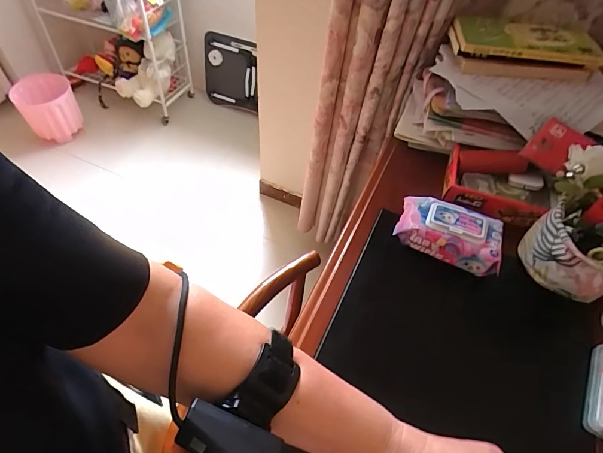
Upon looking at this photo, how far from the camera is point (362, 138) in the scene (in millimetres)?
1023

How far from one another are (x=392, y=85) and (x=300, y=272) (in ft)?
1.679

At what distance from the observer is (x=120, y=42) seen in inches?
65.09

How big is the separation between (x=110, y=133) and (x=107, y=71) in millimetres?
302

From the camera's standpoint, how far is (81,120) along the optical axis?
1.764 meters

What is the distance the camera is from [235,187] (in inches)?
68.22

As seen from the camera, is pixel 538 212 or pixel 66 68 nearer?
pixel 538 212

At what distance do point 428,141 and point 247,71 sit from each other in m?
1.147

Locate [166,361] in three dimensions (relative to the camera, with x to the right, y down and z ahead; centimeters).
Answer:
(-9.8, 9.7, 25.6)

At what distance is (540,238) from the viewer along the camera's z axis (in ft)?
2.005

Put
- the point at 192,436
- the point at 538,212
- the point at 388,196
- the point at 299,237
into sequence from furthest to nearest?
1. the point at 299,237
2. the point at 388,196
3. the point at 538,212
4. the point at 192,436

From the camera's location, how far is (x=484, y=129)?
72.3 centimetres

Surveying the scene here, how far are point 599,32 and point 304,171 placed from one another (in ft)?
4.322

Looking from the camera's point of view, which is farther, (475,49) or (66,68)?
(66,68)

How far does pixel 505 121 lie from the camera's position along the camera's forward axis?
701 millimetres

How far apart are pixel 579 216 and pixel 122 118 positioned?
1887mm

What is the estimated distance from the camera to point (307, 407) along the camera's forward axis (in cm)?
26.9

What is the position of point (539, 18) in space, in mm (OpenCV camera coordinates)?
(458, -400, 760)

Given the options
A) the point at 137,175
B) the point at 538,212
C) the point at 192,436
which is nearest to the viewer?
the point at 192,436

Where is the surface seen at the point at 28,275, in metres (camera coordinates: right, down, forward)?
(-0.149, 0.027, 0.191)

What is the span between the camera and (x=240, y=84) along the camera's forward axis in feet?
5.773

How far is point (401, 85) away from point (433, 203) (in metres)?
0.366
